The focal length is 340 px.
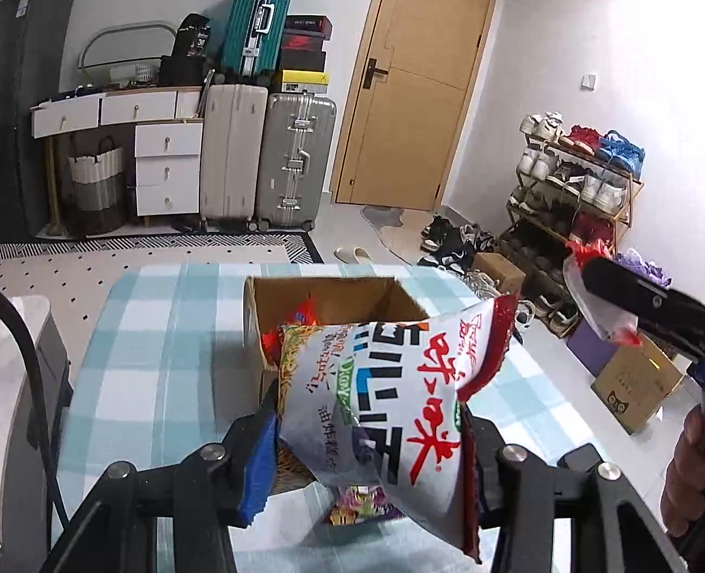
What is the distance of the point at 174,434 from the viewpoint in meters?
0.365

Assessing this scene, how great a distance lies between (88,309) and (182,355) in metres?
1.186

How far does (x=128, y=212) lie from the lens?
6.310 ft

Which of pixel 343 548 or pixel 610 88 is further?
pixel 610 88

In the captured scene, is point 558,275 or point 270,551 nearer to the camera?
point 270,551

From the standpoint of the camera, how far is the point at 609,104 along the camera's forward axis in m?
1.557

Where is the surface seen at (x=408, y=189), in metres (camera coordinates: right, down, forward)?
(0.522, -0.919, 3.029)

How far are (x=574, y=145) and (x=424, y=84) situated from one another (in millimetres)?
1419

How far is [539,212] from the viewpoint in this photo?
201.3 cm

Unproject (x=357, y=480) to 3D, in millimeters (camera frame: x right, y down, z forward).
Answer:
(1, 61, 93)

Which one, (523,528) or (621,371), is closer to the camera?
(523,528)

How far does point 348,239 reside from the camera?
2.288 m

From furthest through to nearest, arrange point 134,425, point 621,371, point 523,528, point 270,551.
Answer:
point 621,371 > point 134,425 > point 270,551 > point 523,528

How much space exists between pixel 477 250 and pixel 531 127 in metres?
1.052

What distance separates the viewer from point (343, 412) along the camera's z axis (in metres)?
0.094

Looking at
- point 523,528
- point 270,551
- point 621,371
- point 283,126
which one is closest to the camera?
point 523,528

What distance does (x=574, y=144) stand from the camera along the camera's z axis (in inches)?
65.08

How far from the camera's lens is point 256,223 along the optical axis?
2131 millimetres

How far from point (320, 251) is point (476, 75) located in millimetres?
2263

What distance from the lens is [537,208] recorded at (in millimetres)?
2032

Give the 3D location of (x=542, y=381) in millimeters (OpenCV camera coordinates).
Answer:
(392, 193, 590)

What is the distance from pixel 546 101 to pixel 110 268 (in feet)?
10.641

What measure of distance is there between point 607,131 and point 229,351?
254.3 cm
